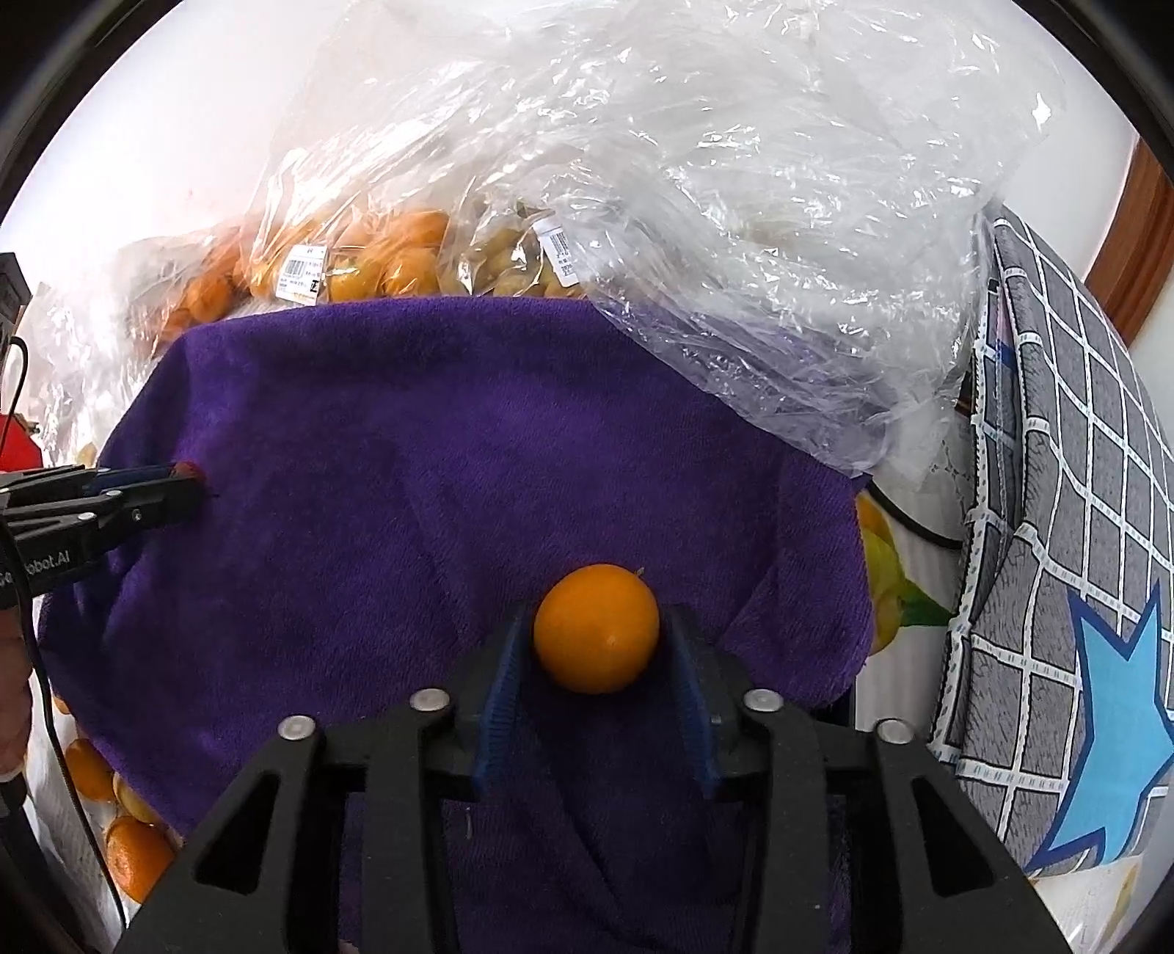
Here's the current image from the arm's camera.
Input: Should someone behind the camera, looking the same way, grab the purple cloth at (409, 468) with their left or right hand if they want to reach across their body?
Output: Right.
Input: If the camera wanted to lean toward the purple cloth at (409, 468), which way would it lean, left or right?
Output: Left.
